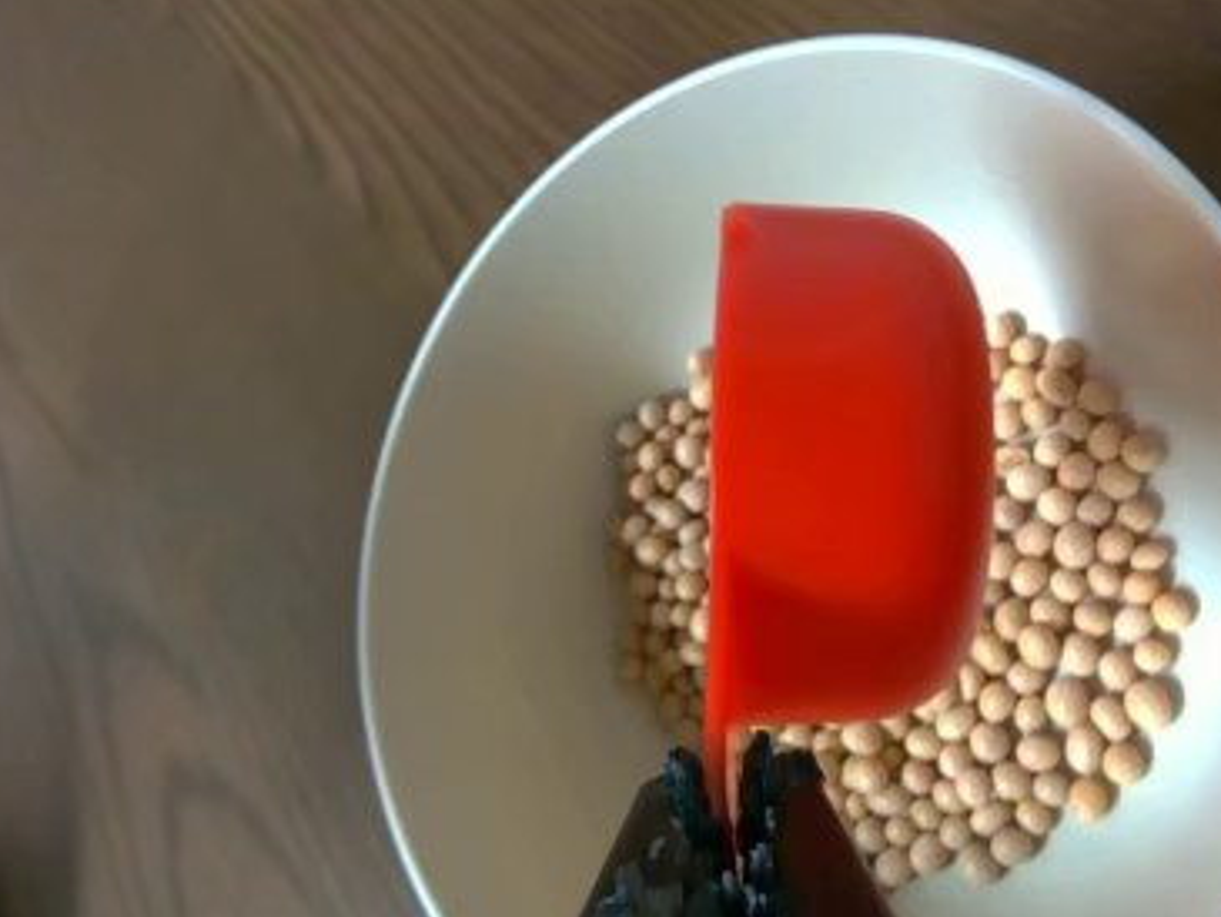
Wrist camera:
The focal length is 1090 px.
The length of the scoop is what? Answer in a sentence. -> Along its longest axis, the scoop measures 52mm.
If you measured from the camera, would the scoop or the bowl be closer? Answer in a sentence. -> Checking the scoop against the bowl, the one with less depth is the scoop.
